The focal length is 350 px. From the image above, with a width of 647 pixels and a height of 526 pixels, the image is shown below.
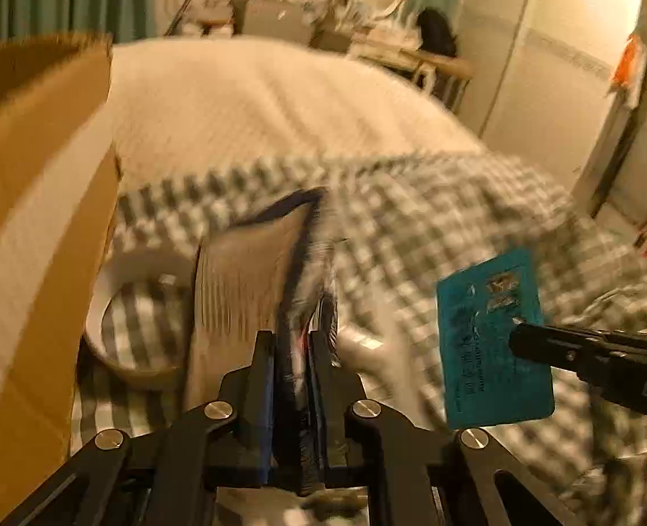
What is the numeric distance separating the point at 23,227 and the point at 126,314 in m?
0.12

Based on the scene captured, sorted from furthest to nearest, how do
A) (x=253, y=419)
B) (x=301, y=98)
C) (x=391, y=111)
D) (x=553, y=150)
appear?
(x=553, y=150) > (x=391, y=111) > (x=301, y=98) > (x=253, y=419)

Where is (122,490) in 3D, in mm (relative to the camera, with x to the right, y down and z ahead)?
(-38, 45, 51)

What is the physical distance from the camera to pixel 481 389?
178mm

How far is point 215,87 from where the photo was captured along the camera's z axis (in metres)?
0.33

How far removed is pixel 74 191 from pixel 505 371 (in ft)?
0.76

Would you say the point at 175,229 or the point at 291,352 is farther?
the point at 175,229

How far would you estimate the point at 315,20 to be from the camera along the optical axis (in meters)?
1.86

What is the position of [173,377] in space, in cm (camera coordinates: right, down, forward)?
(-7.2, 5.7, 15.7)

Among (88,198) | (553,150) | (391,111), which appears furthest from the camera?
(553,150)

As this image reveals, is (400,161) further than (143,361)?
Yes

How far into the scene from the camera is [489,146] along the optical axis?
2450mm

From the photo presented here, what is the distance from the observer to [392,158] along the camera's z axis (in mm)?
332

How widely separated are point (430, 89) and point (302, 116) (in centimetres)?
237.6

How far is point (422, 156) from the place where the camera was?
337 mm

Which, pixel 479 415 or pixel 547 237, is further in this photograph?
pixel 547 237

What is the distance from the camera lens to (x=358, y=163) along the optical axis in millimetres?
317

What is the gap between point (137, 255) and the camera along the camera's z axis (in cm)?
20.1

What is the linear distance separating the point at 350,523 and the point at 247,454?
12.2cm

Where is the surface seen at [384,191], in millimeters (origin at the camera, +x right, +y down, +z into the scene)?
(53, -61, 300)

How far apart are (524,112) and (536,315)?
2.58 m

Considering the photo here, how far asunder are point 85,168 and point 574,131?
254.8 cm

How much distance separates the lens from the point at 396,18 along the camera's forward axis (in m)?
2.16
